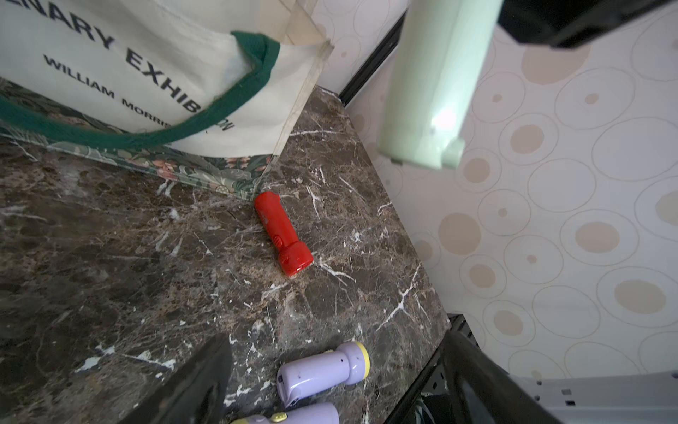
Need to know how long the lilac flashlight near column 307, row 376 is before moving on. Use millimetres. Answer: It measures roughly 121 mm.
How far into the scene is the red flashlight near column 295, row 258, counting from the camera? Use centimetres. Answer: It's about 32.8 cm away.
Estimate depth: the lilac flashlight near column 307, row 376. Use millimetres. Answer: 270 mm or so.
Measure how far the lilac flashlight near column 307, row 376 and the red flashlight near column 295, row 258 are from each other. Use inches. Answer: I get 5.1 in.
